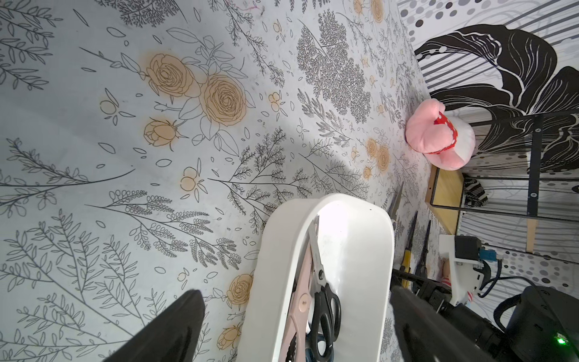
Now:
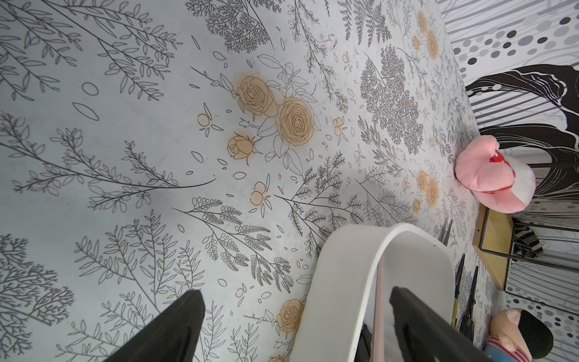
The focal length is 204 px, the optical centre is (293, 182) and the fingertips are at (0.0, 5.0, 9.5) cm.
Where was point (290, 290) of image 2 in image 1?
[238, 267]
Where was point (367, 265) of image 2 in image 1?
[295, 238]
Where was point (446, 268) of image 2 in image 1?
[385, 228]
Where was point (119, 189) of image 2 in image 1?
[11, 192]
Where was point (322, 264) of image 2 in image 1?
[266, 239]
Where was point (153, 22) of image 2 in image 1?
out of view
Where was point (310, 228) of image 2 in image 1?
[254, 206]
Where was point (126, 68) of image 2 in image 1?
out of view
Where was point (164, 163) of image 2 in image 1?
[66, 159]
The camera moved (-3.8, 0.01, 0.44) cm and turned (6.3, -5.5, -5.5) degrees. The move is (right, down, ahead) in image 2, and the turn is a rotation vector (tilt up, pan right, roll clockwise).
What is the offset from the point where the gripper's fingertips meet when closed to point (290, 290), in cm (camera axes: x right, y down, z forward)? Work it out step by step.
Same point in image 1: (238, 267)
Lens distortion: small
Corrected for the turn = (238, 267) rotated by (-6.3, 5.5, 5.5) degrees = (247, 287)
Disparity in x = 247 - 290 = -43 px
Pixels from centre = 247 - 293 = -46 px
Depth = (focal length × move right - pixels from centre × move ahead) / disparity = (204 × (-3.8) - (-46) × 0.44) / (-43) = (-775.2 - (-20.24)) / (-43) = -754.96 / (-43) = 17.6 cm
Right of the camera ≈ -0.3 cm
Down from the camera ≈ 8.8 cm
Offset = (right, down, depth) - fingertips = (-0.3, 8.8, 17.6) - (0.0, 5.0, 9.5) = (-0.3, 3.8, 8.1) cm
If I closed now, would that point be between the fingertips? no
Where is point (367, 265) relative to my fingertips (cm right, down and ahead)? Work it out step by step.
Same point in image 1: (295, 238)
Lens distortion: small
Corrected for the turn = (295, 238) rotated by (-6.3, 5.5, 5.5) degrees = (308, 264)
Disparity in x = 308 - 367 = -59 px
Pixels from centre = 308 - 293 = 15 px
Depth = (focal length × move right - pixels from centre × move ahead) / disparity = (204 × (-3.8) - 15 × 0.44) / (-59) = (-775.2 - 6.6) / (-59) = -781.8 / (-59) = 13.3 cm
Right of the camera ≈ 4.9 cm
Down from the camera ≈ 5.1 cm
Offset = (right, down, depth) - fingertips = (4.9, 5.1, 13.3) - (0.0, 5.0, 9.5) = (4.9, 0.1, 3.8) cm
If I closed now, would that point be between the fingertips? no
